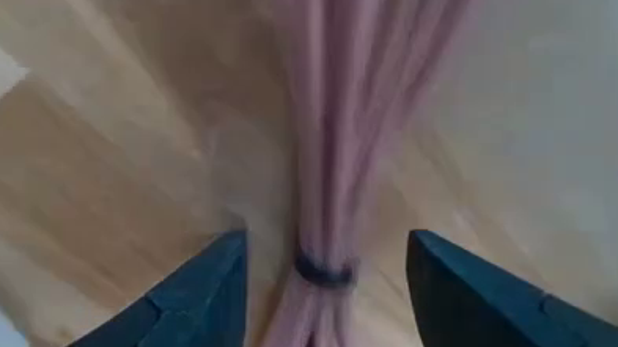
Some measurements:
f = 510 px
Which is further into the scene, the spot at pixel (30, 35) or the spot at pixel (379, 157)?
spot at pixel (379, 157)
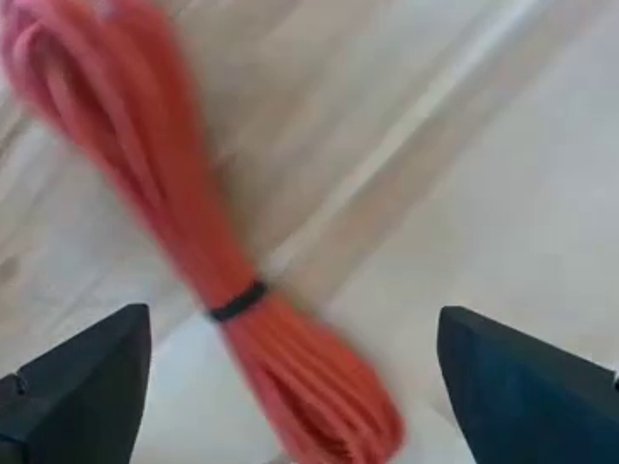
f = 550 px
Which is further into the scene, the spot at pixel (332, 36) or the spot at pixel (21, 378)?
spot at pixel (332, 36)
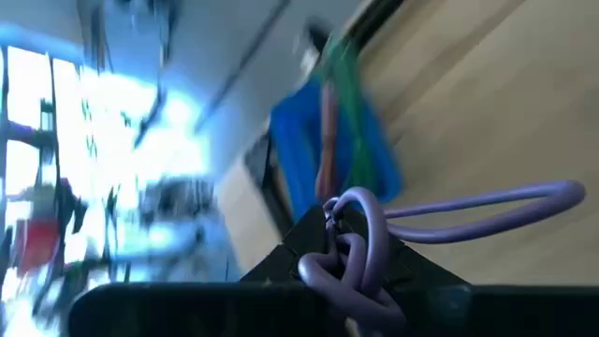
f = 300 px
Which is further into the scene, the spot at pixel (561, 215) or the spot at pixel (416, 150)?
spot at pixel (416, 150)
